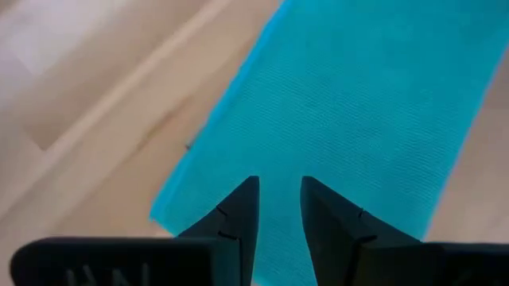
The horizontal offset in the image from the tool tip to the teal towel at (x=347, y=108) is 4.5 centimeters right.
Only counting the approach direction, the teal towel at (x=347, y=108) is forward of the fingertip plane by 6.0 centimeters.
